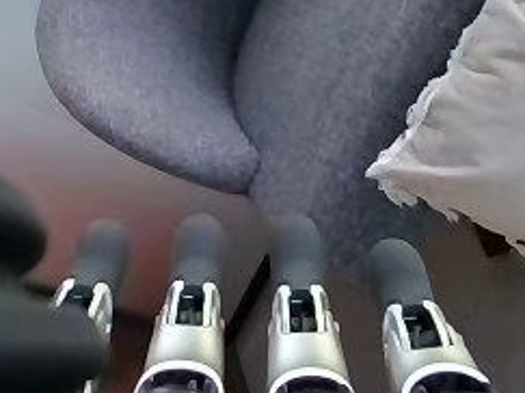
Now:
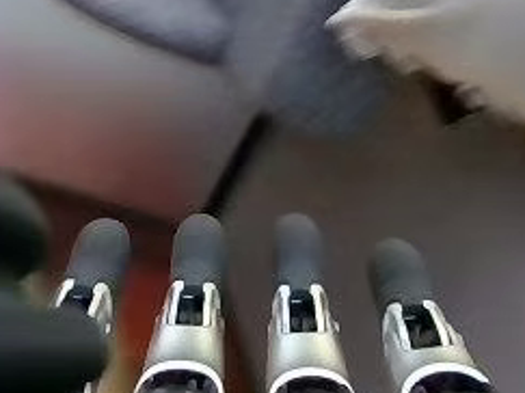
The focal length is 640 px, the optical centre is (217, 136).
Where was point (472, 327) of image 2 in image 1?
out of view
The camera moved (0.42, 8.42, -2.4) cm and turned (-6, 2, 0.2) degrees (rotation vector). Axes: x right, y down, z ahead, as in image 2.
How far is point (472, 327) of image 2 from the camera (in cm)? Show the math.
In image 1: out of view, so can't triangulate
Depth ~ 82.0 cm
